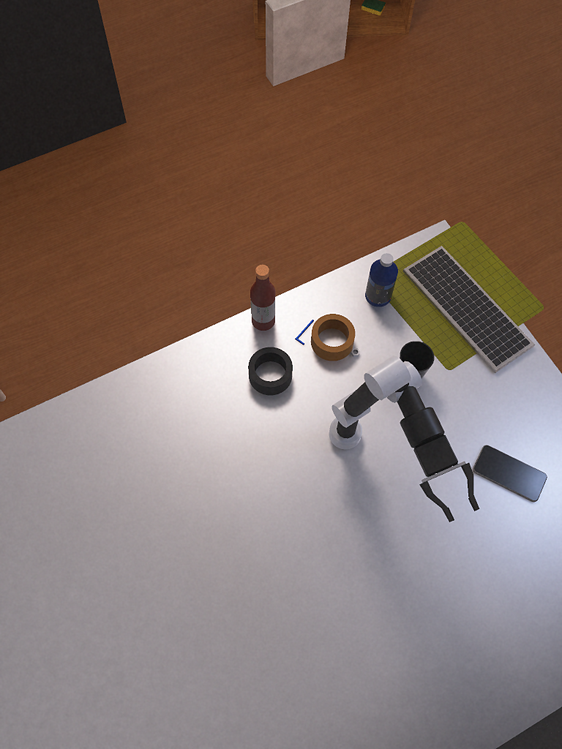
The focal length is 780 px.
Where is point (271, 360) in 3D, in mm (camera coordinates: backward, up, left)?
(-1910, 33, 24)

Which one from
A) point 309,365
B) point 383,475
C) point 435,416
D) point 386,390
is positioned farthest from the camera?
point 309,365

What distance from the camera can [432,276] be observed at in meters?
2.005

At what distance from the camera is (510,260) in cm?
307.7

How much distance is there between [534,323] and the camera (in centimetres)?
295.6

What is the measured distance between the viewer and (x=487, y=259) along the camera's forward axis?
80.54 inches

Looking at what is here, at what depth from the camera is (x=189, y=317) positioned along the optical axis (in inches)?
116.24

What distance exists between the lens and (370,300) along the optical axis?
197.0 centimetres

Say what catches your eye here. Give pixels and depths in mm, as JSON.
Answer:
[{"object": "keyboard", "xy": [468, 309], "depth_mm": 1961}]

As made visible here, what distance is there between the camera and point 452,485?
5.849ft

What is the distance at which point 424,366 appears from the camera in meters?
1.863

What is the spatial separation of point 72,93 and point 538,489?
2.373 metres

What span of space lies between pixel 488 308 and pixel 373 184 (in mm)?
1419

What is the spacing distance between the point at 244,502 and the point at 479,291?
0.806 m

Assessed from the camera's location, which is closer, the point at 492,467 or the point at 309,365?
the point at 492,467

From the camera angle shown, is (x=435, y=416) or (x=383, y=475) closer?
(x=435, y=416)

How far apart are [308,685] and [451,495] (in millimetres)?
523

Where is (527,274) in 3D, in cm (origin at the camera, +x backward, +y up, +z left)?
(-305.0, 39.2, -96.9)
